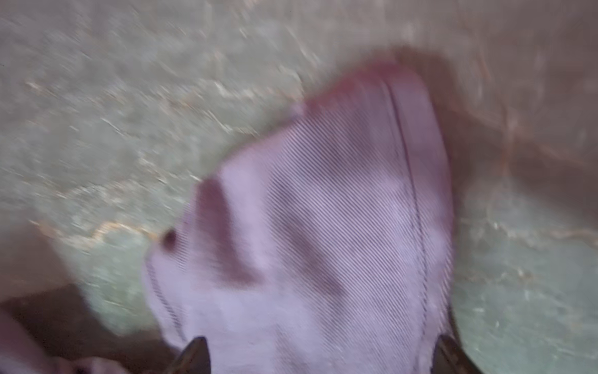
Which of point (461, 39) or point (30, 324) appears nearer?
point (461, 39)

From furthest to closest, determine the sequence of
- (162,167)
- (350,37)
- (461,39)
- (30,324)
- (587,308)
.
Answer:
1. (30,324)
2. (162,167)
3. (350,37)
4. (461,39)
5. (587,308)

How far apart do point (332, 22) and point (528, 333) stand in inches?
6.81

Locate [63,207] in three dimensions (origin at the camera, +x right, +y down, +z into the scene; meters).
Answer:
(-0.201, 0.016, 0.308)

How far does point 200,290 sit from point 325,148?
0.318ft

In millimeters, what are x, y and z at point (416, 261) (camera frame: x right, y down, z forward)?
(54, 31, 155)

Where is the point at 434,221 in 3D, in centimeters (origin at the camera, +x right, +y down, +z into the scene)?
(6.0, 1.4, 15.1)

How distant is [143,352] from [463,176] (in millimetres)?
235

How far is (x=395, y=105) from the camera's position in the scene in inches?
6.10

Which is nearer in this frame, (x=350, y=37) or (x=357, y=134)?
(x=357, y=134)

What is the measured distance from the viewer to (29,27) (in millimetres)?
360

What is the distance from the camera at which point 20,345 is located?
10.12 inches

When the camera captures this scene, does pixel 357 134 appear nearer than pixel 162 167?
Yes

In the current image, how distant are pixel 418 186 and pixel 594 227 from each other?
0.069m

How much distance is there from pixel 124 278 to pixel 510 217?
0.256m

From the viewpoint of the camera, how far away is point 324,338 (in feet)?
0.589

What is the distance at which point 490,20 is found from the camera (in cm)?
15.5

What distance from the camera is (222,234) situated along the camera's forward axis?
0.186 m

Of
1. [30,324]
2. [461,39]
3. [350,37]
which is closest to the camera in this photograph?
[461,39]

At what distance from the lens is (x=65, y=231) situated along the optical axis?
0.998 feet

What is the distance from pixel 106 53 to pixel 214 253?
213 mm

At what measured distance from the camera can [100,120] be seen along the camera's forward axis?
0.292m

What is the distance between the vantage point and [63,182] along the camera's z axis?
311mm
